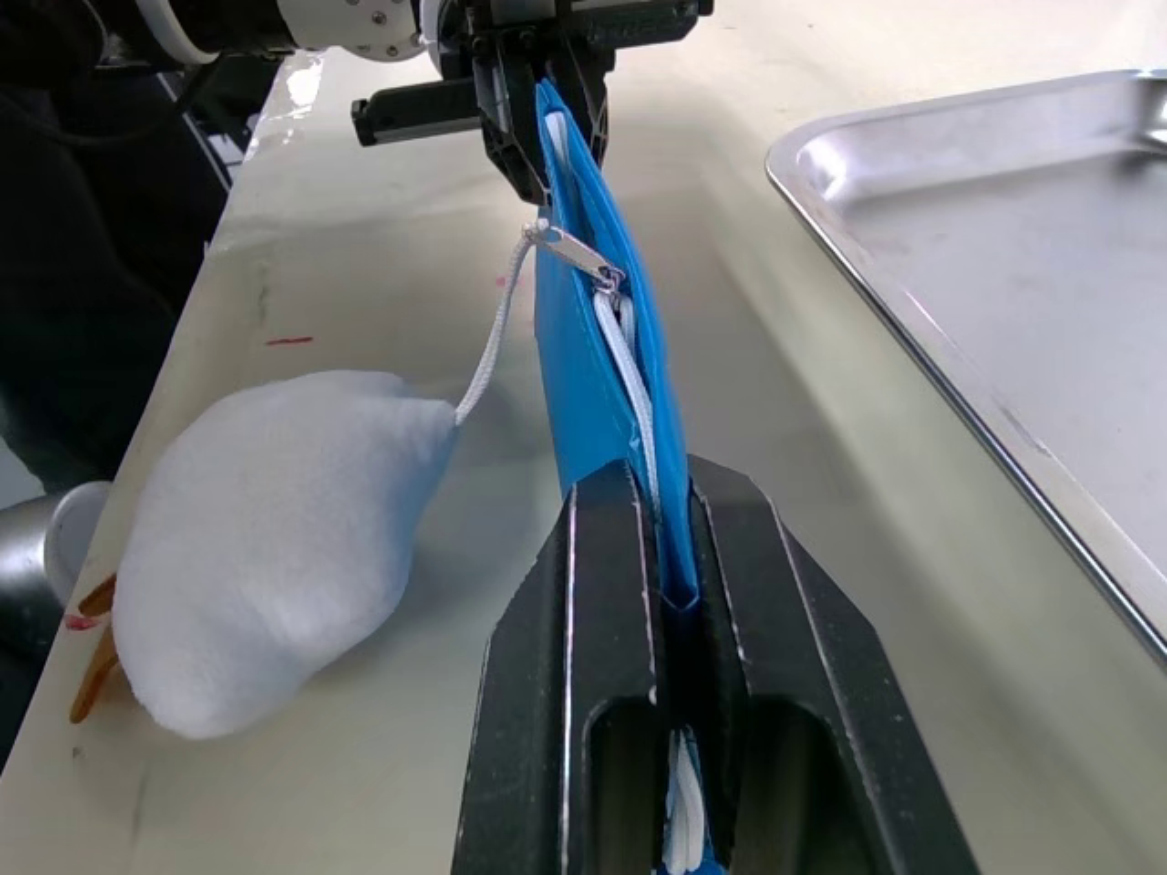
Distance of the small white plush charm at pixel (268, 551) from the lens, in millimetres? ~132 mm
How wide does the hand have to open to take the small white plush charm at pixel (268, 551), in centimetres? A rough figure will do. ~6 cm
